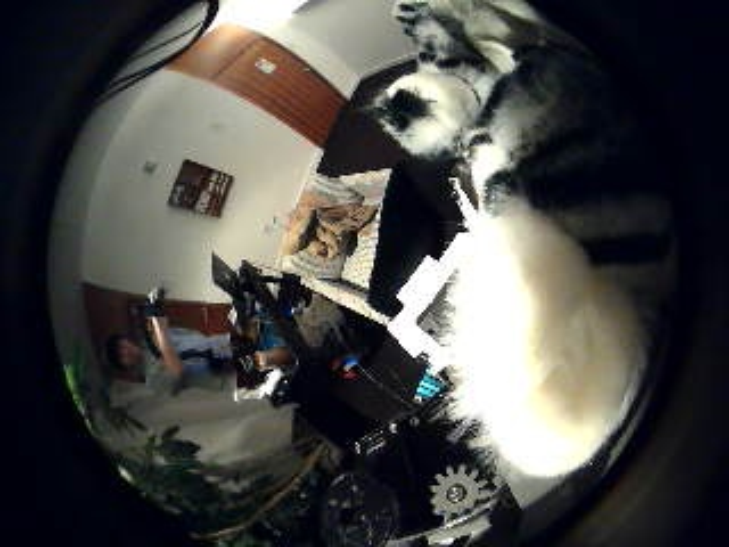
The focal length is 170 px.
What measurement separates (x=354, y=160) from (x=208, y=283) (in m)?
2.442

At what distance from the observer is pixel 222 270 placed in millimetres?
821

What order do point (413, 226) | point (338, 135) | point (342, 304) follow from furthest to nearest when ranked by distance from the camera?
1. point (338, 135)
2. point (342, 304)
3. point (413, 226)

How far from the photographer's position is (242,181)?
174.4 centimetres

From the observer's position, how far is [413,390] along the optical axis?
1.006 m

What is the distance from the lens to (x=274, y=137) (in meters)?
1.846

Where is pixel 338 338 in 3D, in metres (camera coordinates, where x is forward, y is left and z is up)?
(1.058, 0.150, -0.449)

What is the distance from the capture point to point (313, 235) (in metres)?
0.940

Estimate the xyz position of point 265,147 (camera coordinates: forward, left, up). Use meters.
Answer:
(1.805, 1.303, 1.663)

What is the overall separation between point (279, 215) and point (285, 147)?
3.387 feet

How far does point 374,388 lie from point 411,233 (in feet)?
4.503

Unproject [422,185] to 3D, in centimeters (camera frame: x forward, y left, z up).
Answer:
(35.4, -14.0, 19.1)

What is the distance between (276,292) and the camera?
2475 mm

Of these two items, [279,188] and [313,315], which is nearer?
[313,315]

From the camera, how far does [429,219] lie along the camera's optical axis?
42.9 centimetres

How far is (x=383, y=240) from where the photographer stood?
297mm

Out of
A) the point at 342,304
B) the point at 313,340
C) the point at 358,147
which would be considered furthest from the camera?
the point at 358,147

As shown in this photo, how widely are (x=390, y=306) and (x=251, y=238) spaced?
2.369 m

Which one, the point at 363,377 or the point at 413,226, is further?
the point at 363,377

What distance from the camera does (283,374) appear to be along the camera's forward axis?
61.6 centimetres

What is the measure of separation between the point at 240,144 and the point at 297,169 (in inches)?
36.29

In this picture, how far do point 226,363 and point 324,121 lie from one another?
3.437 metres

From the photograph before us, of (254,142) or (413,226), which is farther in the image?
(254,142)
